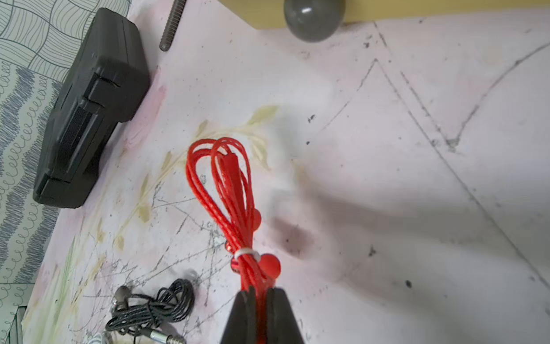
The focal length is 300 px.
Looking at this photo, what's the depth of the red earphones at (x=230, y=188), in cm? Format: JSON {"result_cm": 12.6}
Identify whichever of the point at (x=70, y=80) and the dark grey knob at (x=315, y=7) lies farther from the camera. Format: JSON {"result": "point at (x=70, y=80)"}
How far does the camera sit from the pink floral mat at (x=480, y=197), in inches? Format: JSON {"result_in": 4.3}
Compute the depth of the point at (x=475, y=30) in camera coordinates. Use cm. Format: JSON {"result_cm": 12.0}
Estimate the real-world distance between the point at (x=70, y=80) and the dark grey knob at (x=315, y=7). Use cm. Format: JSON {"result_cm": 44.8}
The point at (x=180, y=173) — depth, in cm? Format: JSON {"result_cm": 25.8}
